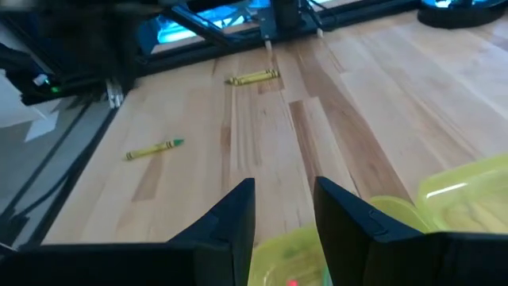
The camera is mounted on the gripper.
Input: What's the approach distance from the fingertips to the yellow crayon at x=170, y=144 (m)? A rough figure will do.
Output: The axial distance from the jaws to the yellow crayon at x=170, y=144 is 0.25 metres.
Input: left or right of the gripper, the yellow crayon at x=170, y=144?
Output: Compared with the jaws, the yellow crayon at x=170, y=144 is off to the left.
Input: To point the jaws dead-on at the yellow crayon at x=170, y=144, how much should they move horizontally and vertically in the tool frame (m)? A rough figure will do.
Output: To line the gripper up with the yellow crayon at x=170, y=144 in its own frame, it should move 0.14 metres to the left and 0.08 metres down.
